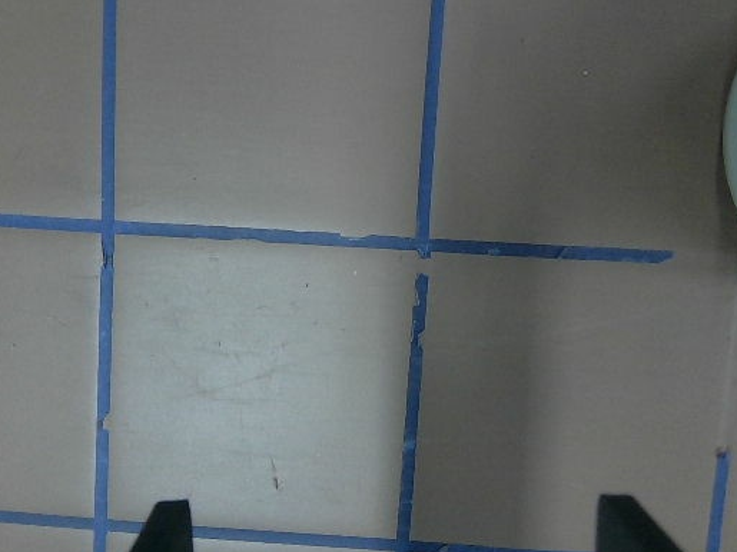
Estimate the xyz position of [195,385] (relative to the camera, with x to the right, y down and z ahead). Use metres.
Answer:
(-0.133, 0.084, 0.503)

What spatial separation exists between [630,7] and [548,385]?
27.9 centimetres

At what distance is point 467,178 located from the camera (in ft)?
1.61

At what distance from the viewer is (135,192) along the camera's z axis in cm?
48.7

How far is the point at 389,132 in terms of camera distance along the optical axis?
48.6 centimetres

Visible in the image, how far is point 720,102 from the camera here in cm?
48.8

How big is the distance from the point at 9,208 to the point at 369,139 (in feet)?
0.90

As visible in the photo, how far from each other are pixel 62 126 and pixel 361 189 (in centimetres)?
22.6

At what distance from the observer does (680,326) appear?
0.50 metres

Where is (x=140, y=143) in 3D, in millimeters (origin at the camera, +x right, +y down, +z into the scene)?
(-168, -98, 483)

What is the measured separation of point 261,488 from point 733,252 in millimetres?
395

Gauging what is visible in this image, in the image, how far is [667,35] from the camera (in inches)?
18.96

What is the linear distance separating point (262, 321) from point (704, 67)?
369 millimetres

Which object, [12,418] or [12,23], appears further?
[12,418]

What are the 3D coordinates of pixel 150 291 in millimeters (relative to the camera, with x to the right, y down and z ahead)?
(-164, 11, 495)

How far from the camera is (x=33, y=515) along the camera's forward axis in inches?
20.14

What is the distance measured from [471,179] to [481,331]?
0.11 metres

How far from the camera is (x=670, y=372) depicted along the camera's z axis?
50.7cm

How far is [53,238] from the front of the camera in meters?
0.49

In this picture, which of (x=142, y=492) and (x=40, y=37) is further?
(x=142, y=492)
